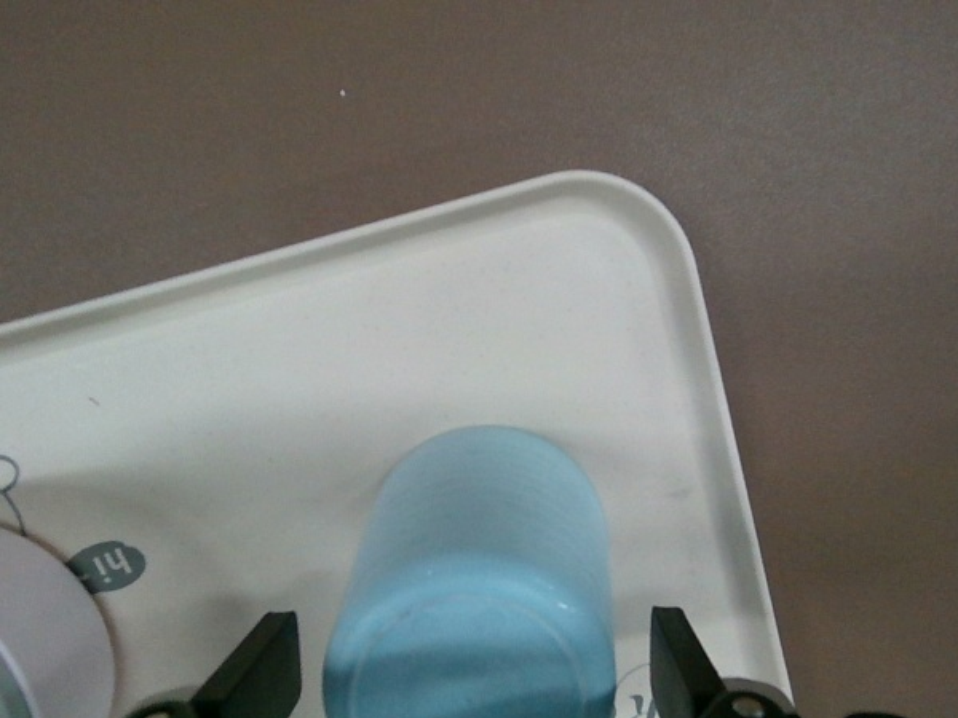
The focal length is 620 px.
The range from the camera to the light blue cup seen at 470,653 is 4.4in.
